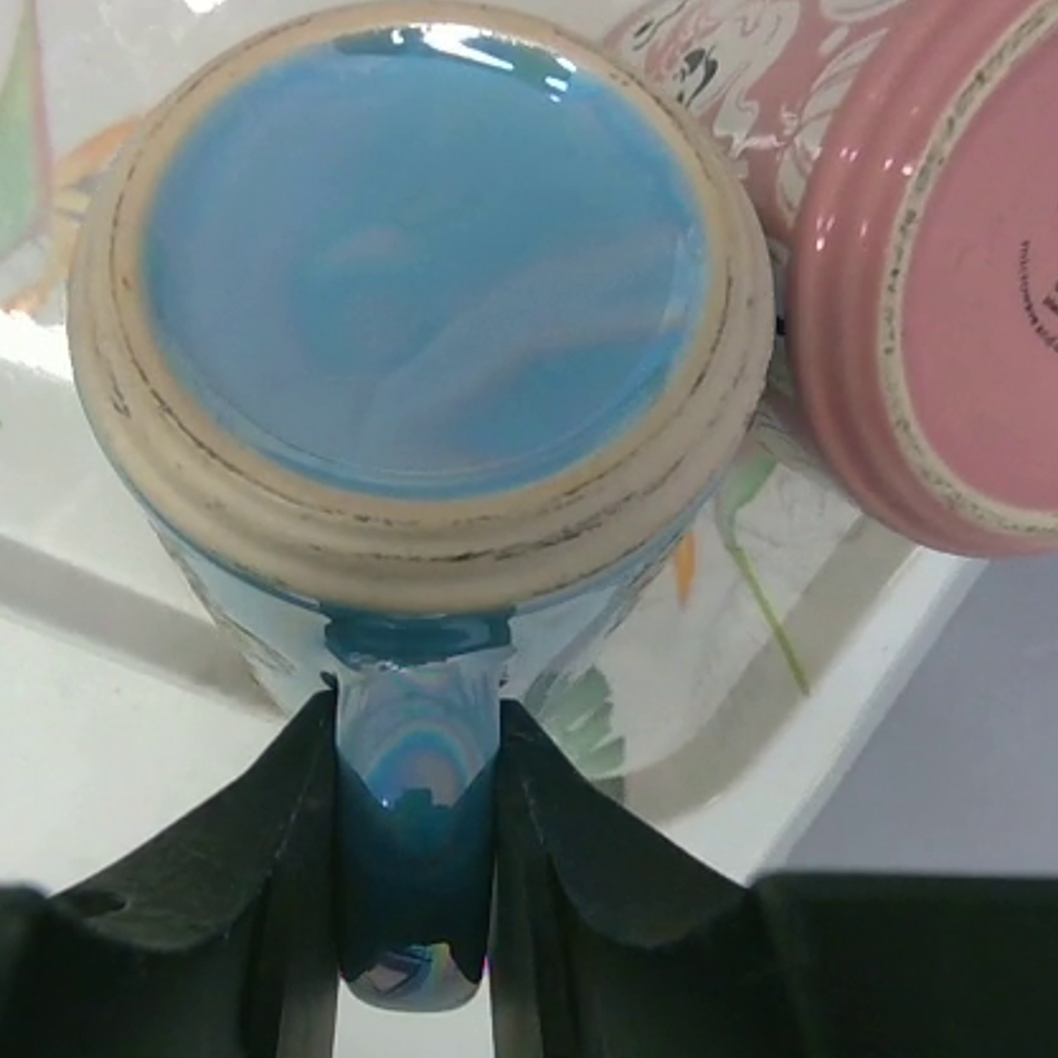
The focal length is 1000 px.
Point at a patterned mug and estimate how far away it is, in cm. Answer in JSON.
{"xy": [422, 290], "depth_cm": 11.3}
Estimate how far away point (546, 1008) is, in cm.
7.9
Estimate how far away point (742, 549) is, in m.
0.270
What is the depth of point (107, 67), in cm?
19.5
